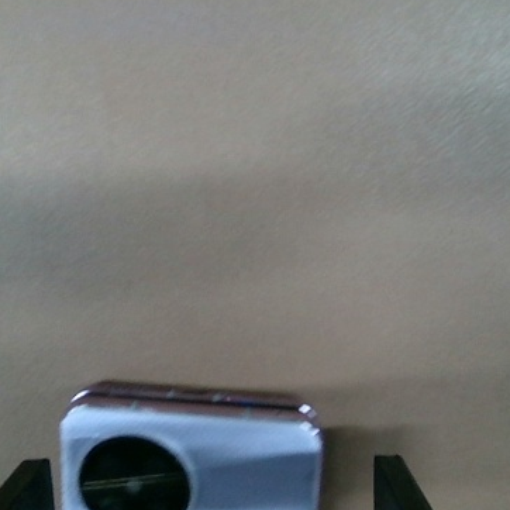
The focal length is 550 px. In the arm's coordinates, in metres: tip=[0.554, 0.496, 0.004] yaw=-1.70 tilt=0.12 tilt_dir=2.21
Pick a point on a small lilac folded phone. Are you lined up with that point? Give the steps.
Small lilac folded phone: at (192, 492)
Where the gripper would land: (214, 466)
Gap right in the image ≈ -0.006 m
Gap up in the image ≈ -0.003 m
Image right, in the arm's axes = (cos(yaw), sin(yaw)) = (cos(-1.70), sin(-1.70)) = (-0.129, -0.992)
Image up, in the arm's axes = (-sin(yaw), cos(yaw)) = (0.992, -0.129)
Move = gap right × image right + gap up × image up = -0.006 × (-0.129, -0.992) + (-0.003) × (0.992, -0.129) = (-0.002, 0.006) m
Target = tip + move = (0.554, 0.496) + (-0.002, 0.006) = (0.552, 0.502) m
Length of the move = √((-0.002)² + 0.006²) = 0.006 m
Lined up (within 0.02 m)? 0.006 < 0.02, so yes
